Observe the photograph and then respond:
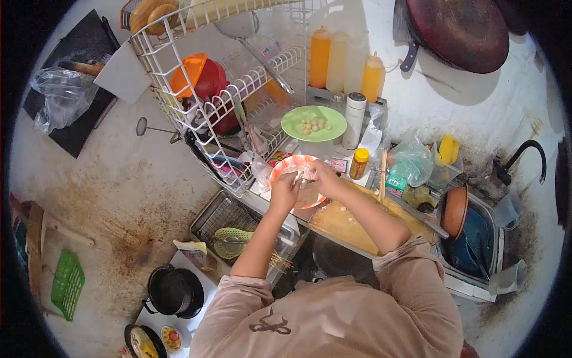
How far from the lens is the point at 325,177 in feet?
1.401

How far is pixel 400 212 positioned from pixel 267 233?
412 mm

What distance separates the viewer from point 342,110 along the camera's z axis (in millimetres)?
562

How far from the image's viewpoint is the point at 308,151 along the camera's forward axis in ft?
2.101

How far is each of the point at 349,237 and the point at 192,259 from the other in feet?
1.873

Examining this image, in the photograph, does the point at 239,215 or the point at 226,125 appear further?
the point at 239,215

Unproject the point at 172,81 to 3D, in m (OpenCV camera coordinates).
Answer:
(-0.335, -0.289, 0.380)

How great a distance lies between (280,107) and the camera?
742 mm

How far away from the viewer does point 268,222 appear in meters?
0.411

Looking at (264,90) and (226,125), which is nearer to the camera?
(226,125)

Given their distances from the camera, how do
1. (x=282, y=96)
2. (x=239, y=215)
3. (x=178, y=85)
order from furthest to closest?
1. (x=239, y=215)
2. (x=282, y=96)
3. (x=178, y=85)

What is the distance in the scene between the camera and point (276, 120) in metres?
0.669

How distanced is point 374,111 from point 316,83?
24.2cm

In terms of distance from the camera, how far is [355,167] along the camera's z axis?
1.855ft

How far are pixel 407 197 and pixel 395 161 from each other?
139 mm

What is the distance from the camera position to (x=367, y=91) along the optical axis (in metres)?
0.529

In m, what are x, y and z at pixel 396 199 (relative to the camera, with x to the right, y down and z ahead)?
(0.351, 0.051, 0.533)

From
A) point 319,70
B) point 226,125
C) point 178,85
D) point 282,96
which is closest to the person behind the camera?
point 178,85

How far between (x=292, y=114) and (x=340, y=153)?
24.2cm

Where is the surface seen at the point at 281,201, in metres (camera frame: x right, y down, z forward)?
(-0.019, 0.042, 0.424)

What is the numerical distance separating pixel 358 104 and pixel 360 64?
0.447ft

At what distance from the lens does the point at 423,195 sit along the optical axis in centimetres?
53.9
